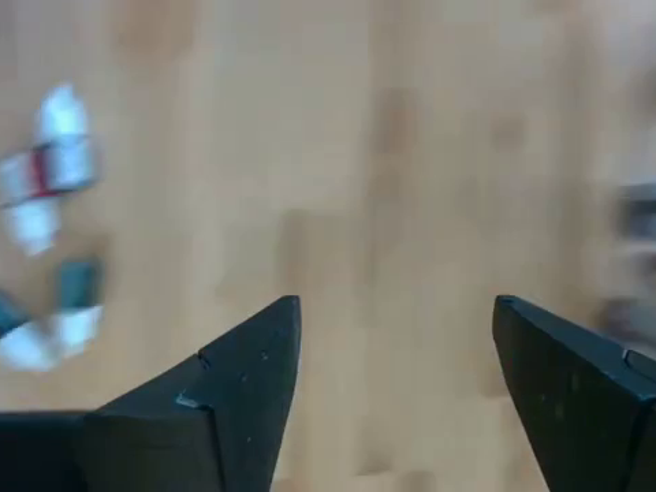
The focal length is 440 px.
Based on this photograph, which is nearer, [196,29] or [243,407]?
[243,407]

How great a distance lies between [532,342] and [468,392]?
0.193 metres

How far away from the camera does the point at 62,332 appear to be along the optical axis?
0.233 m

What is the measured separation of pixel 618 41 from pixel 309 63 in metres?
0.180

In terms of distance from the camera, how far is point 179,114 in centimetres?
24.0

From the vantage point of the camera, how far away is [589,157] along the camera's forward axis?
248 millimetres

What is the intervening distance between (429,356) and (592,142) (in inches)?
6.20

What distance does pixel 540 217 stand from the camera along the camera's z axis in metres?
0.251

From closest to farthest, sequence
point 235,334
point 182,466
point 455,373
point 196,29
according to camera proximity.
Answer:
point 182,466 → point 235,334 → point 196,29 → point 455,373

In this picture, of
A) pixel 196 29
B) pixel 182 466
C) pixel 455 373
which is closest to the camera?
pixel 182 466

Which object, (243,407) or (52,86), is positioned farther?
(52,86)

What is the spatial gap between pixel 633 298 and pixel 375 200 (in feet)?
0.563

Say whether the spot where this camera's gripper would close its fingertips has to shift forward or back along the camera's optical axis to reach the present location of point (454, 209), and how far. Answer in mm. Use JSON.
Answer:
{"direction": "forward", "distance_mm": 141}

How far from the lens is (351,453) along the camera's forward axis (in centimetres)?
26.0

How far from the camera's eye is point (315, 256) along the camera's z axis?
9.80 inches

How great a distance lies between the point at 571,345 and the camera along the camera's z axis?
7.3 cm

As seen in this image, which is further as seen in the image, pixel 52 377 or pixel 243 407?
pixel 52 377

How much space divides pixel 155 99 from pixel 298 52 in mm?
79

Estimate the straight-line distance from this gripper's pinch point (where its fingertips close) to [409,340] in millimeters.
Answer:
154

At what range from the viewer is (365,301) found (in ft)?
0.827

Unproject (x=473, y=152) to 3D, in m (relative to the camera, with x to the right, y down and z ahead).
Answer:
(0.083, -0.053, 0.246)

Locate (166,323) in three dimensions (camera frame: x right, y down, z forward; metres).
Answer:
(-0.087, 0.042, 0.250)

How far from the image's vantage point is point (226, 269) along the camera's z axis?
24.8 cm

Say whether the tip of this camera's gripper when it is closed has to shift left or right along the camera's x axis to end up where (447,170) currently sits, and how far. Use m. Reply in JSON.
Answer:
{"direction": "right", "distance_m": 0.048}

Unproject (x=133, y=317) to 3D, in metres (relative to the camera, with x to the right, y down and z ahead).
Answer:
(-0.104, 0.039, 0.249)

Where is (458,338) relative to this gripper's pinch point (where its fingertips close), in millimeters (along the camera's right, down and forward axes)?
(57, 36, 148)
